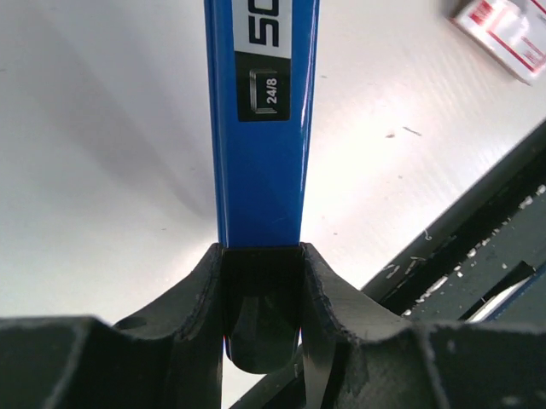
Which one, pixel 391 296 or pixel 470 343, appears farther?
pixel 391 296

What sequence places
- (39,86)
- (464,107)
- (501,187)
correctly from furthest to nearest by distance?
1. (501,187)
2. (464,107)
3. (39,86)

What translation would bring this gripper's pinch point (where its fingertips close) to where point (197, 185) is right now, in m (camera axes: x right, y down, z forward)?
(-0.038, -0.029, 0.052)

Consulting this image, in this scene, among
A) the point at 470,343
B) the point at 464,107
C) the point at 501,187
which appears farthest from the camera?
the point at 501,187

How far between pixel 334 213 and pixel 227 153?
5.43 inches

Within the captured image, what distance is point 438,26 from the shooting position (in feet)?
0.688

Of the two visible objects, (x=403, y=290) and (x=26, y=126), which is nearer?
(x=26, y=126)

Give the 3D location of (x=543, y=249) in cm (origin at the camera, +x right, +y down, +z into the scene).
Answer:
(20.2, 3.4, 27.4)

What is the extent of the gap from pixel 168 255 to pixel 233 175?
12.2 cm

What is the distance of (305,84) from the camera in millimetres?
95

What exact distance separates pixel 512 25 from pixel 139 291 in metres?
0.258

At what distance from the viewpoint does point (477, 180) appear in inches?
9.71

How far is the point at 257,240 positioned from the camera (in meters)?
0.114

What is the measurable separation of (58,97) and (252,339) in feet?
0.474

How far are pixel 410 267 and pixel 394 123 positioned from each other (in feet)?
0.334

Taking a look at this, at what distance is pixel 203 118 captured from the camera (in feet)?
0.632

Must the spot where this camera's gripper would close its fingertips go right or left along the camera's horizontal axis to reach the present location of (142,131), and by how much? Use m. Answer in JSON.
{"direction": "left", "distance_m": 0.063}

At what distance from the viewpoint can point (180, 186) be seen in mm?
200

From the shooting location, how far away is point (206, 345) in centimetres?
7.7

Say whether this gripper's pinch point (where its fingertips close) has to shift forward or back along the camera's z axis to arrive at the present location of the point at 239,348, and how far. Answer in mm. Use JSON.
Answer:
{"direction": "back", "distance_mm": 21}

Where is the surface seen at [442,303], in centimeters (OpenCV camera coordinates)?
(12.3, 7.2, 26.6)

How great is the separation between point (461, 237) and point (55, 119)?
260 mm

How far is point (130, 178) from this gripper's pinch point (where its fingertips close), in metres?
0.089

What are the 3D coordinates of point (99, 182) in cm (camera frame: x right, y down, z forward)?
(-9.0, -1.1, 18.9)

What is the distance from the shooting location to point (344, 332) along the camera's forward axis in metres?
0.062

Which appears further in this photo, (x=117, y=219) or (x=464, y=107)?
(x=464, y=107)

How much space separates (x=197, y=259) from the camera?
8.42 inches
